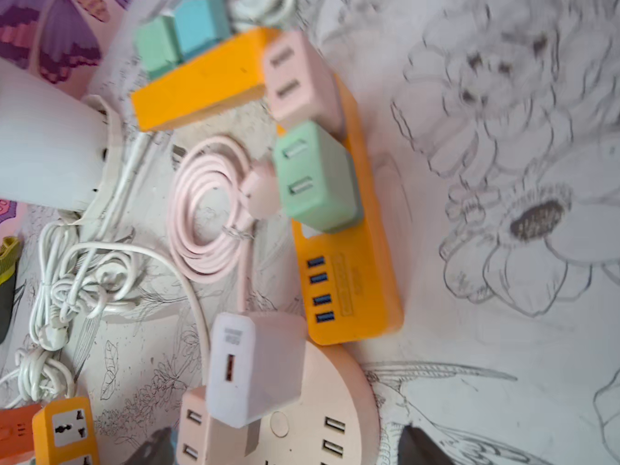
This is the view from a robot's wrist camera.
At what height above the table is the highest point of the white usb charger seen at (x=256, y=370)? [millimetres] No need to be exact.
Roughly 78 millimetres.
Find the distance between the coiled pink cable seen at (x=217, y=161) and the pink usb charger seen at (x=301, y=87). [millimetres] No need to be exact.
Roughly 130 millimetres.
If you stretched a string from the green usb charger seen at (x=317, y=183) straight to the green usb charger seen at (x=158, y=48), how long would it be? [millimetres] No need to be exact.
Roughly 233 millimetres.
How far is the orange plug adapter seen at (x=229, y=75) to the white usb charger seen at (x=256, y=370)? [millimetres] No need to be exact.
Roughly 191 millimetres.
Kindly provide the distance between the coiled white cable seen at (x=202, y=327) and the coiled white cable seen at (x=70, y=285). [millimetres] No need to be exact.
Roughly 232 millimetres.
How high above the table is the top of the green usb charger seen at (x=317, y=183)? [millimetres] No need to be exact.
Roughly 76 millimetres.
